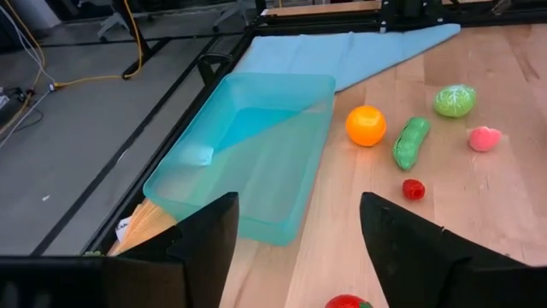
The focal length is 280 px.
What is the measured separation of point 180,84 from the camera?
7.533ft

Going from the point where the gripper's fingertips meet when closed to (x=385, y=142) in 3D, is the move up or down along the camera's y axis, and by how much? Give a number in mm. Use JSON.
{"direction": "up", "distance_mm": 40}

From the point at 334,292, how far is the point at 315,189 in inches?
5.01

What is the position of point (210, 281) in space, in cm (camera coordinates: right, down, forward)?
(-1.8, 3.4, 7.5)

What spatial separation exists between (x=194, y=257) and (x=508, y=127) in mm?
462

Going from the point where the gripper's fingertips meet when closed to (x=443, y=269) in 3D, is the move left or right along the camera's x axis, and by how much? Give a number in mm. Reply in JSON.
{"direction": "right", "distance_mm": 27}

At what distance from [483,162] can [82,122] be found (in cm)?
258.8

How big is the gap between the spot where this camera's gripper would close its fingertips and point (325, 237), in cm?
22.4

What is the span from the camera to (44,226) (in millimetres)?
1537

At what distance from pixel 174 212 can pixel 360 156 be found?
0.836 ft

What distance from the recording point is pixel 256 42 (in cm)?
67.2

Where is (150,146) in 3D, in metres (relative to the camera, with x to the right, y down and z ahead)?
(-0.829, -0.067, 1.823)

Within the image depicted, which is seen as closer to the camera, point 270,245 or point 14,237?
point 270,245

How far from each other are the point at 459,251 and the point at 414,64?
1.736 ft

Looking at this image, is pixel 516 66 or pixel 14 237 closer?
pixel 516 66

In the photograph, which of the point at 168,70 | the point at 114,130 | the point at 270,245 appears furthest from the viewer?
the point at 168,70

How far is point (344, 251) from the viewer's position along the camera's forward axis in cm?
30.2

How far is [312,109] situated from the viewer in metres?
0.47

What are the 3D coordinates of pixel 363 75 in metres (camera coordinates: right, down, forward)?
(0.160, -0.148, 0.504)

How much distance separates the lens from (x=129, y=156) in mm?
1798

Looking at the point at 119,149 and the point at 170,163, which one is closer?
the point at 170,163

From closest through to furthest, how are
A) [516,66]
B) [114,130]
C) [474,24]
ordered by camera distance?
[516,66]
[474,24]
[114,130]

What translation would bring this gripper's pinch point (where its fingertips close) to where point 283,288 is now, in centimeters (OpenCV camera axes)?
(-0.3, 11.8, 17.7)

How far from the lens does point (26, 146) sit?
6.891 feet

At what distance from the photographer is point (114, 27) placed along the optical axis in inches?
137.60

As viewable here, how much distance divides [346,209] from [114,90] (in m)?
2.68

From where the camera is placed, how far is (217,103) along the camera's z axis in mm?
447
